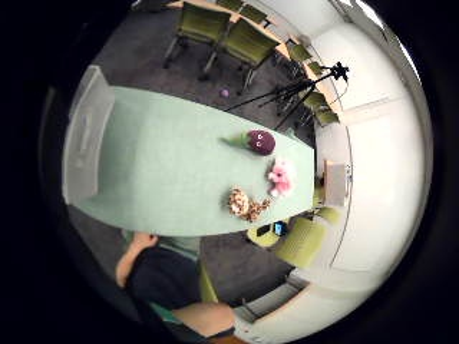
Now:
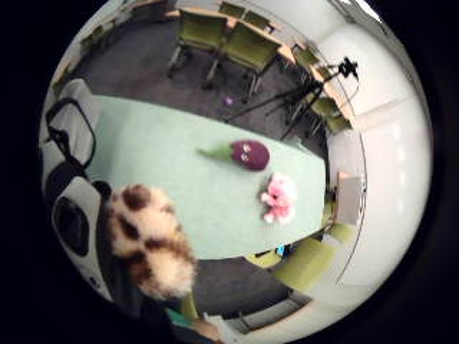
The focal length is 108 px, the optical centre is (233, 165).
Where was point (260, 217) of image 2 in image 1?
[267, 192]
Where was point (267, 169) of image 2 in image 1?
[272, 154]
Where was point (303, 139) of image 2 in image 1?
[294, 130]
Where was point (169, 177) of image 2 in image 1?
[197, 161]
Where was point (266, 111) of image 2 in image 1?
[259, 103]
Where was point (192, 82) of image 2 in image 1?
[189, 73]
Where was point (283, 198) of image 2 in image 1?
[285, 175]
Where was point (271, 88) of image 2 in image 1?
[264, 80]
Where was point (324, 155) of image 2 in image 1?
[313, 144]
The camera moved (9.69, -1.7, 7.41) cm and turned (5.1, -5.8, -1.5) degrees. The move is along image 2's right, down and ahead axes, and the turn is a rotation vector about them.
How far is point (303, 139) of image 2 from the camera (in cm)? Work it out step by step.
Same point in image 1: (294, 130)
Lens distortion: too large to triangulate
Depth by eye ≈ 174.1 cm
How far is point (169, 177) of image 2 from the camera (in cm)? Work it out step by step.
Same point in image 1: (197, 161)
Lens distortion: too large to triangulate
Depth by eye ≈ 27.3 cm
